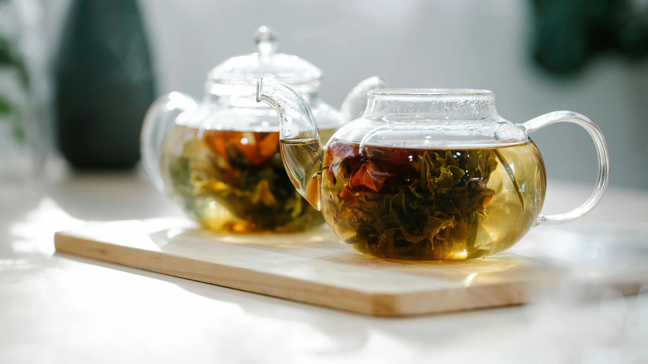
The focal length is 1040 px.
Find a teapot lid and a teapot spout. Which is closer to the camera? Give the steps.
Teapot lid: at (265, 66), depth ≈ 70.4 cm
Teapot spout: at (295, 138), depth ≈ 61.5 cm
Comparison: 61.5 < 70.4
Closer: teapot spout
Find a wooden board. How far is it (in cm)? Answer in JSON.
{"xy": [311, 269], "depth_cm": 57.3}
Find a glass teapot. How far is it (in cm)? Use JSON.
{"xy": [425, 171], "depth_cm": 56.3}
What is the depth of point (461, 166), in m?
0.565
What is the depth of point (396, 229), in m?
0.574
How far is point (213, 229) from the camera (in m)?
0.702
